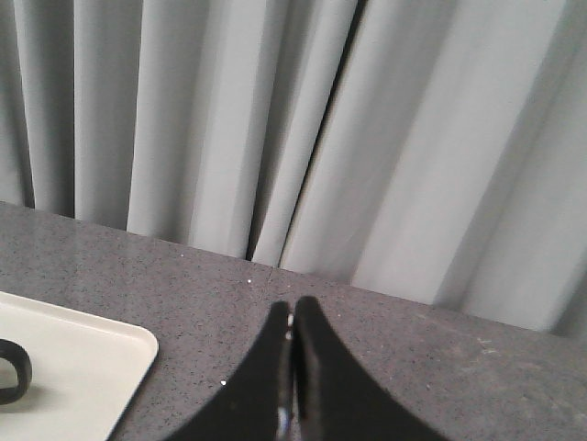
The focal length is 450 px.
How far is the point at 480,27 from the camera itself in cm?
54.5

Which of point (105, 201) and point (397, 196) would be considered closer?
point (397, 196)

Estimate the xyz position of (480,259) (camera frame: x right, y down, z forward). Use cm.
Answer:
(28.4, 7.4, 68.1)

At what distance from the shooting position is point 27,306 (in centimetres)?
50.0

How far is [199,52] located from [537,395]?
60.3 cm

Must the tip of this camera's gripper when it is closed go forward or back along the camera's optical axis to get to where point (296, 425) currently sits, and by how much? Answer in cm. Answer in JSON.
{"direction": "back", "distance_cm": 2.3}

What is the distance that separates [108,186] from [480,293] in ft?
1.97

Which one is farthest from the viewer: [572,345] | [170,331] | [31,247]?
[572,345]

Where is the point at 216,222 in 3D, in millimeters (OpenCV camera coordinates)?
(-110, 19, 671)

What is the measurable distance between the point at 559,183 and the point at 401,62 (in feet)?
0.88

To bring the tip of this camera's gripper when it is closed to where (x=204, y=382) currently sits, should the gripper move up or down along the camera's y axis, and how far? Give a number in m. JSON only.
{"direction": "down", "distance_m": 0.145}

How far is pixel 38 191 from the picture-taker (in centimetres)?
69.6

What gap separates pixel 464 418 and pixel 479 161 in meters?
0.31

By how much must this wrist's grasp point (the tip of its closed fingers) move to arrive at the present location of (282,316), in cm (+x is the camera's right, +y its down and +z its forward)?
(-0.5, -0.8, -1.5)

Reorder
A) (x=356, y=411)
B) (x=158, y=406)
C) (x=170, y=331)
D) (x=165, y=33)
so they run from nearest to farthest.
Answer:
(x=356, y=411) → (x=158, y=406) → (x=170, y=331) → (x=165, y=33)

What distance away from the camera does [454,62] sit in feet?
1.87

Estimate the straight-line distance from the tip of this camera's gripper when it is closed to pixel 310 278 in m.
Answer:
0.56

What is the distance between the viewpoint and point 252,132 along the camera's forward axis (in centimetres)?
59.9

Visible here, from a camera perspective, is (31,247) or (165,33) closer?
(165,33)

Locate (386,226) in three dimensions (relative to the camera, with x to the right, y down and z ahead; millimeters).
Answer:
(144, 25, 680)

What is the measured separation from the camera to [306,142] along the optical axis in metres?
0.60

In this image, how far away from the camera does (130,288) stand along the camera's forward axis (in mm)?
573

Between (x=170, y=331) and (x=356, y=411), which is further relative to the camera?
(x=170, y=331)

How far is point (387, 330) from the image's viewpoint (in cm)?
60.2

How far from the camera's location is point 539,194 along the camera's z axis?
2.056 ft

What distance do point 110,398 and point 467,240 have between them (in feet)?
1.59

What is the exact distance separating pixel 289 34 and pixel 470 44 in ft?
0.73
